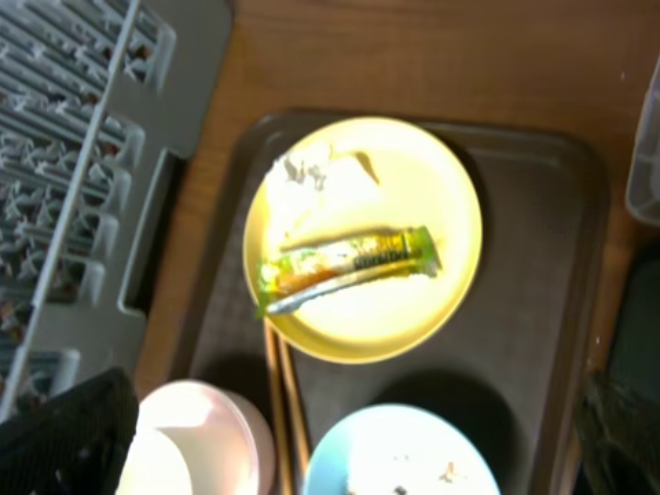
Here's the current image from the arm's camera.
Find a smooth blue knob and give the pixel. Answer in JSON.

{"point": null}

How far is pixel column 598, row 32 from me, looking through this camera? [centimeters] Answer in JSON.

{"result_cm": 31.3}

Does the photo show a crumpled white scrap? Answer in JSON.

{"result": true}

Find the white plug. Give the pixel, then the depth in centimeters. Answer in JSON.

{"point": null, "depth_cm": null}

